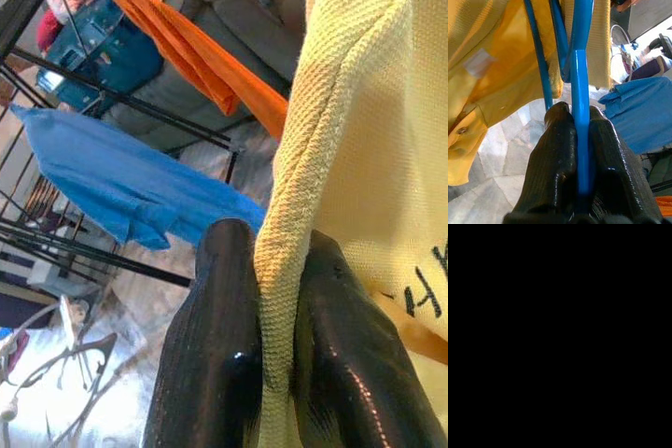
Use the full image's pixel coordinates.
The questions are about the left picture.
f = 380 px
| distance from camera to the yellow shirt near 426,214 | 11.3 cm |
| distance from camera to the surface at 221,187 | 90.7 cm |
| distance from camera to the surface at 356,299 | 6.1 cm |
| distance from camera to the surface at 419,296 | 12.0 cm |
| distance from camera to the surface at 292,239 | 6.4 cm |
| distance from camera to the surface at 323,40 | 6.3 cm |
